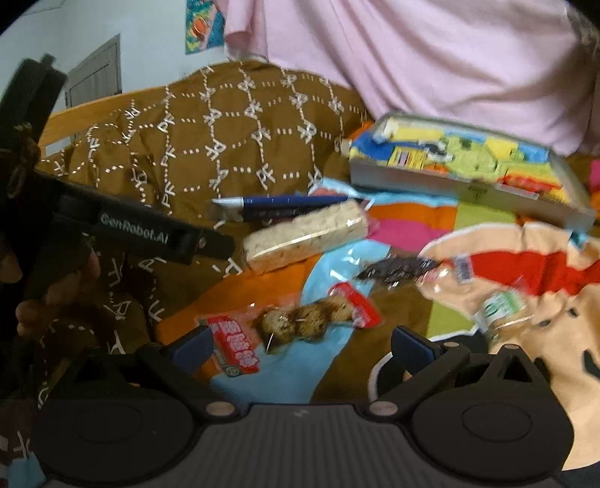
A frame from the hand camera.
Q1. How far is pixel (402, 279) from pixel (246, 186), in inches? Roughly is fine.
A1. 8 inches

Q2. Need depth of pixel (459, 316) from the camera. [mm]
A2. 228 millimetres

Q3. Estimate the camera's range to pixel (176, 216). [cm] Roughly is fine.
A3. 32 centimetres

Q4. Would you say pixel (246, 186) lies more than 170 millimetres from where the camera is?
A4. yes

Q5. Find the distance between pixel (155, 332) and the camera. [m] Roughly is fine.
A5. 0.19 metres

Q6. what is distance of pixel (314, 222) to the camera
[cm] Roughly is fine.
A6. 28 centimetres

